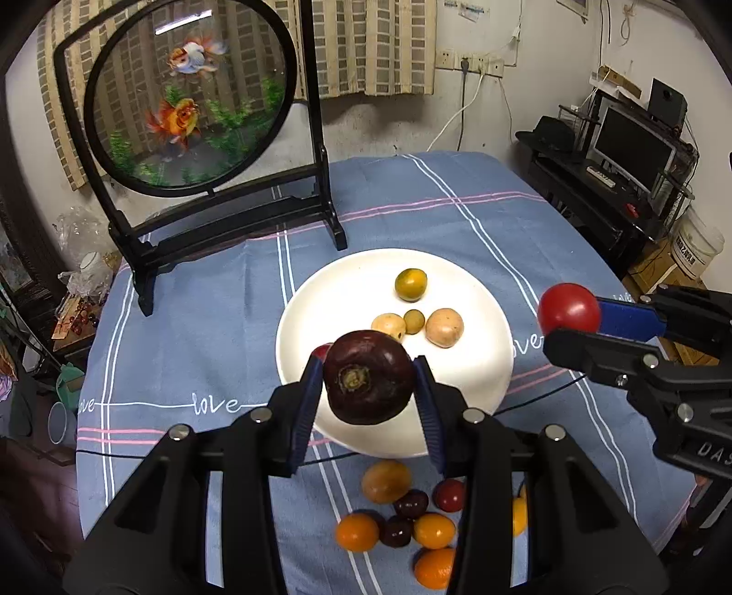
Relative to the camera, the surface at 229,159 sits at a depth of 323 mm.
Looking through the camera, the surface at 150,255 is about 364 mm away.
Measured from the camera, the closer of the surface at 463,76 and the surface at 395,370 is the surface at 395,370.
Taking depth into account, the surface at 154,198 and the surface at 395,370 are 1194 mm apart.
Between the surface at 428,267 and the surface at 154,198, the nearer to the camera turns out to be the surface at 428,267.
The depth of the surface at 472,319 is 319 mm.
The estimated distance from the surface at 229,159 to the surface at 428,267 is 309 mm.
